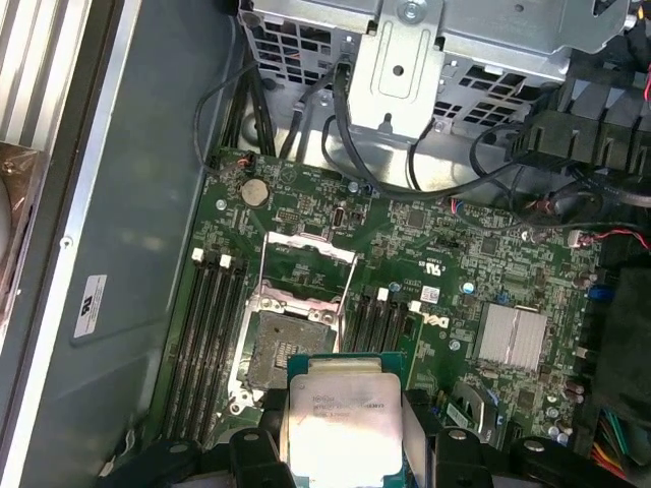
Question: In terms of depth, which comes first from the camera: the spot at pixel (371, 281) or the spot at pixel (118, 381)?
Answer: The spot at pixel (118, 381)

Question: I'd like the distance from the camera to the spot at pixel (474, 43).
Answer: Approximately 0.229 m

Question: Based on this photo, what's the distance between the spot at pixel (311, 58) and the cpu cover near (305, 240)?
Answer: Approximately 0.125 m

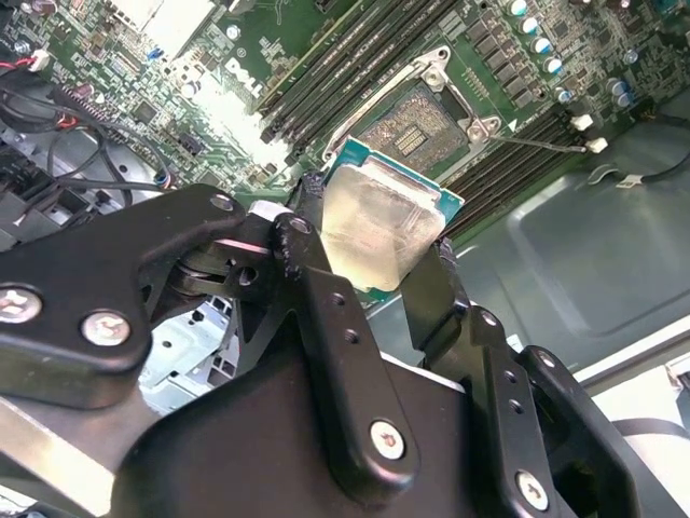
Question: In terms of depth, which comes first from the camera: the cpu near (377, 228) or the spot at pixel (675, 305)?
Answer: The cpu near (377, 228)

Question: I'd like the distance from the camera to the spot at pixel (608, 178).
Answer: Approximately 0.269 m

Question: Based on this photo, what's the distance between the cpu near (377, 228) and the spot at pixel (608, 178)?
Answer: Approximately 0.205 m

